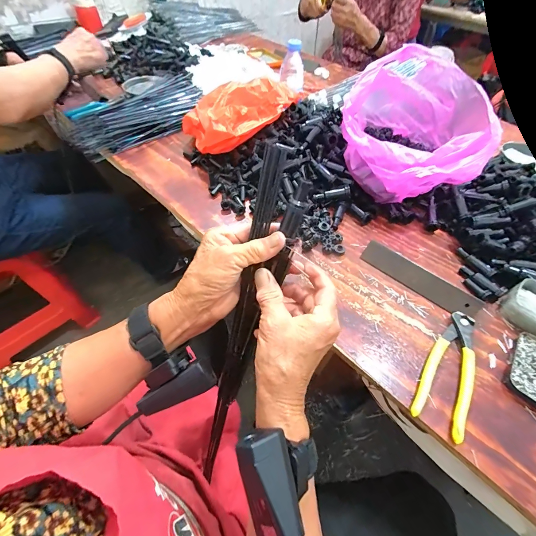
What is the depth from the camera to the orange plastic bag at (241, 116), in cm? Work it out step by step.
Edge pixels: (196, 148), (286, 84)
Real span parallel to the image plane ≈ 23.4 cm
Apparent span = √((286 - 196)² + (148 - 84)²) = 110 px
Focal length ≈ 290 px
Distance = focal length · real span / apparent span = 290 · 23.4 / 110 = 61.7 cm
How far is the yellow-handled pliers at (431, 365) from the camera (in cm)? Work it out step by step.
Edge pixels: (473, 319), (451, 439)
Real span parallel to the image plane ≈ 15.2 cm
Apparent span = √((473 - 451)² + (439 - 319)²) = 122 px
Distance = focal length · real span / apparent span = 290 · 15.2 / 122 = 36.1 cm
